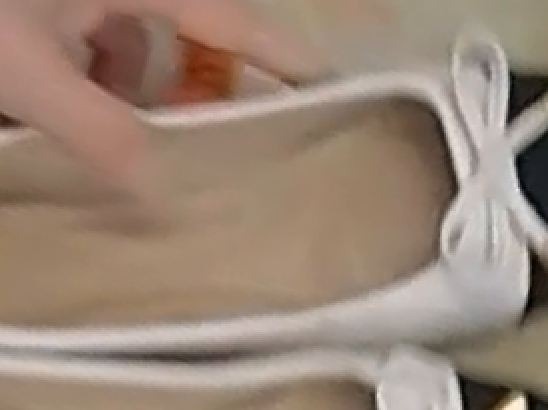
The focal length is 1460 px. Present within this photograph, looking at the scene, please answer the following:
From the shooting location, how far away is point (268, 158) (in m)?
0.453

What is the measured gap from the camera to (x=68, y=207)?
441 millimetres

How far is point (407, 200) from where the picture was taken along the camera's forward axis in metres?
0.458

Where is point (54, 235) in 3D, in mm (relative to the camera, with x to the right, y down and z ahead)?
(-66, 9, 441)

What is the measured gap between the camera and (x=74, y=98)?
0.392m

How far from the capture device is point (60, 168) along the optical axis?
1.439 ft

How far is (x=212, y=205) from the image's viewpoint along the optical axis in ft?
1.470

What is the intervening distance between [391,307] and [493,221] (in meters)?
0.040

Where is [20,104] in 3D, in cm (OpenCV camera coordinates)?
(-6.8, -2.7, 39.1)

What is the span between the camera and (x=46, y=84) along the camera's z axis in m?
0.389

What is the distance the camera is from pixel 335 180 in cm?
45.7

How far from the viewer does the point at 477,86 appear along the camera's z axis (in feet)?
1.471

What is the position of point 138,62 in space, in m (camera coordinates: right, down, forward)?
(-0.042, -0.044, 0.450)
